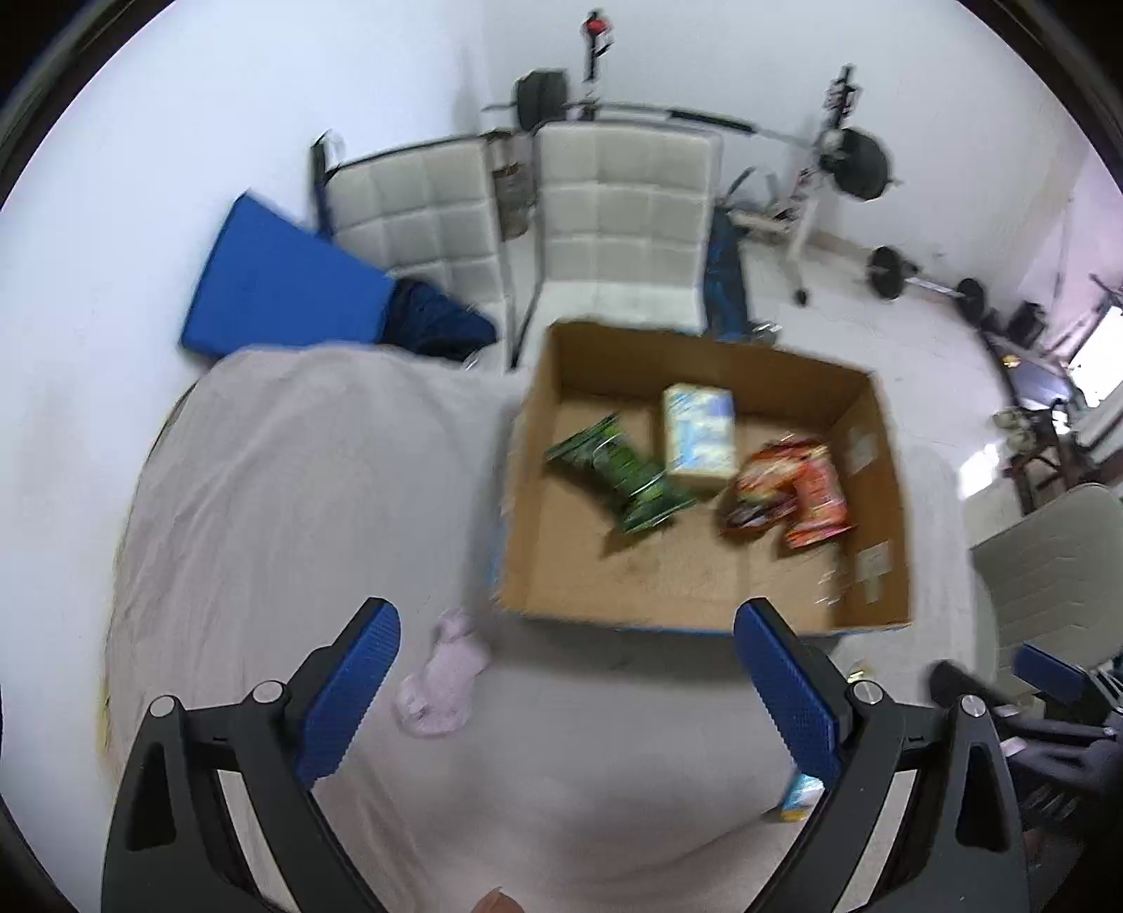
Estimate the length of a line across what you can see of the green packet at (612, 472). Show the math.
Real size ≈ 11.6 cm
Opposite edges: (575, 433), (662, 525)
Apparent size = √((662 − 575)² + (525 − 433)²) = 127 px
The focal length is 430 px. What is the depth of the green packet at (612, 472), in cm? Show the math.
Distance from the camera = focal length × real size ÷ apparent size = 430 × 11.6 ÷ 127 = 39.3 cm
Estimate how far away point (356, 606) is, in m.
0.368
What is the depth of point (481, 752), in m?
0.311
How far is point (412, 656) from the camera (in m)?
0.349
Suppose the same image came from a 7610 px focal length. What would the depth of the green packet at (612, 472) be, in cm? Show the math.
Distance from the camera = focal length × real size ÷ apparent size = 7610 × 11.6 ÷ 127 = 695.1 cm
